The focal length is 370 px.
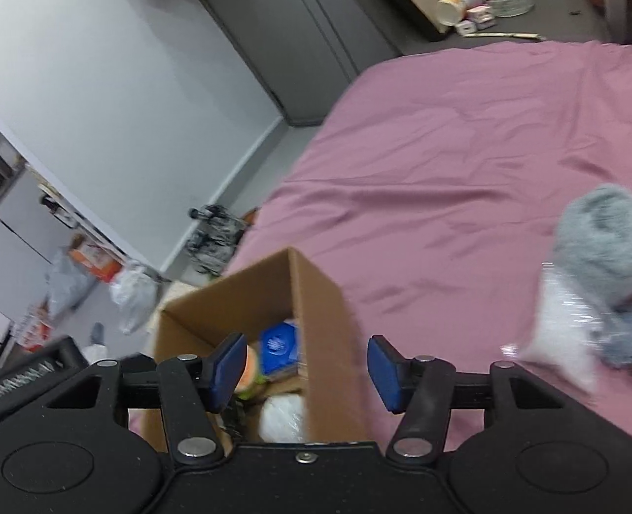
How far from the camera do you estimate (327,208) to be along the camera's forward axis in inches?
16.61

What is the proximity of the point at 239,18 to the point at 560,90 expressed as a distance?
52.04 inches

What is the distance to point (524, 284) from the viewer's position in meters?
0.25

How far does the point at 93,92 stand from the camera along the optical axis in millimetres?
1022

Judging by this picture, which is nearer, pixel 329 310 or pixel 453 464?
pixel 453 464

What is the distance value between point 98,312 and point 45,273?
76.8cm

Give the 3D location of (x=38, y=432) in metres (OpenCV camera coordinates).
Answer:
(-0.051, 0.033, 0.048)

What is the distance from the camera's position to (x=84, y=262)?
1559 millimetres

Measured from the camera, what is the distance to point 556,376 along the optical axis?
19.9cm

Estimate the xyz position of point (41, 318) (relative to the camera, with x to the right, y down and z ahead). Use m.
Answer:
(-1.594, 0.367, 1.688)

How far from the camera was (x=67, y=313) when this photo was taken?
173.7cm

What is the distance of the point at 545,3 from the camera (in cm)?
54.7

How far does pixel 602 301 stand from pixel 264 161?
60.73 inches

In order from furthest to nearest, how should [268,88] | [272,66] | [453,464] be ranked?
[268,88]
[272,66]
[453,464]

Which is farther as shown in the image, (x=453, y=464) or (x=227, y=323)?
(x=227, y=323)

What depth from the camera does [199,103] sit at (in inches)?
52.67

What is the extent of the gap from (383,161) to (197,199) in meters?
1.14

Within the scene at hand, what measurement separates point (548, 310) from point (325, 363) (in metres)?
0.15

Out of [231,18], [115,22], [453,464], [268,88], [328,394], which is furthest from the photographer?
[268,88]

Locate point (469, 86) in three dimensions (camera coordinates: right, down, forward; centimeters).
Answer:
(20.9, -23.0, 43.2)

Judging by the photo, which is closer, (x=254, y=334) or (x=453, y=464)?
(x=453, y=464)

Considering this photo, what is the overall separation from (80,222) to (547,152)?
1.55 metres

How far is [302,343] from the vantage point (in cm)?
22.0
